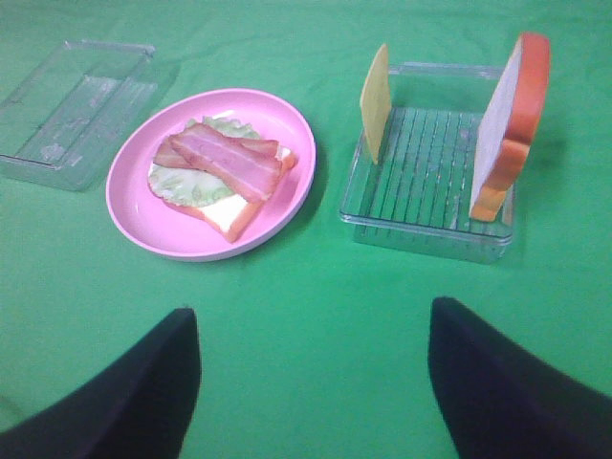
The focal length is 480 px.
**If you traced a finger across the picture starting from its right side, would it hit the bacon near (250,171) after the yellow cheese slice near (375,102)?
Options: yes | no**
yes

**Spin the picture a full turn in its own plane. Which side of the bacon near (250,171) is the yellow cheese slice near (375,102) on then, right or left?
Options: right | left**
right

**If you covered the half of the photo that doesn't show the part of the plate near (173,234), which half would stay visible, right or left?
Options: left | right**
left

